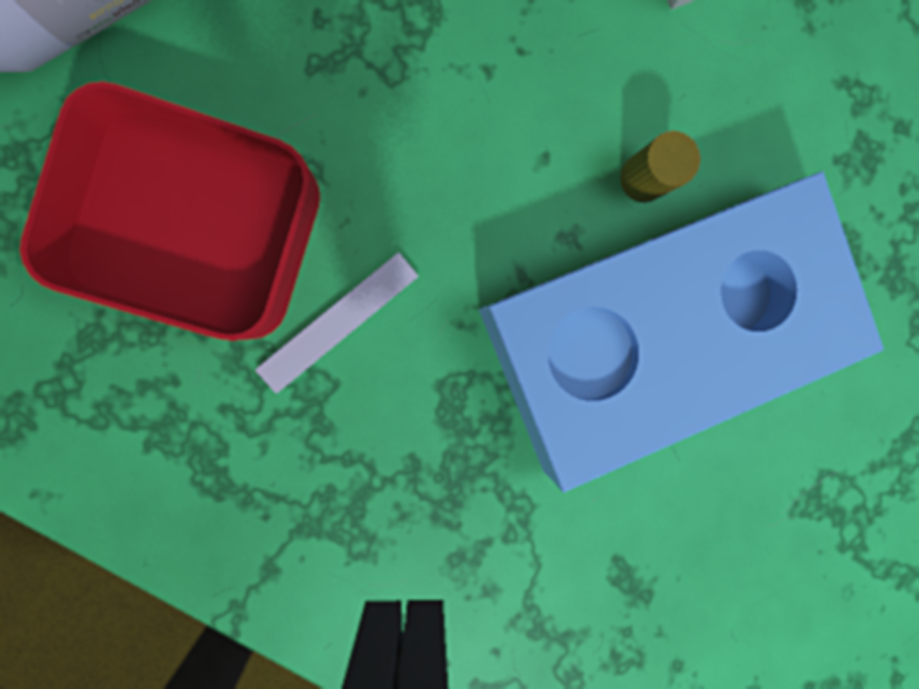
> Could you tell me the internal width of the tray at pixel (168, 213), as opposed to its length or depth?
7 centimeters
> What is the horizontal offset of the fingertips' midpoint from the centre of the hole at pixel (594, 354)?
9 centimeters
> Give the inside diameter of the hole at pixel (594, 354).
3 centimeters
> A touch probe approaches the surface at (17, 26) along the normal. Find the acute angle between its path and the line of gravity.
79 deg
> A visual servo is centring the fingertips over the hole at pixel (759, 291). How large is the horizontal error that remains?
16 centimeters
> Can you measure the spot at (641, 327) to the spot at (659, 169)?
6 centimeters
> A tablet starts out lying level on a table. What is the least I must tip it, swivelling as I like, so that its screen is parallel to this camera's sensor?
6 deg
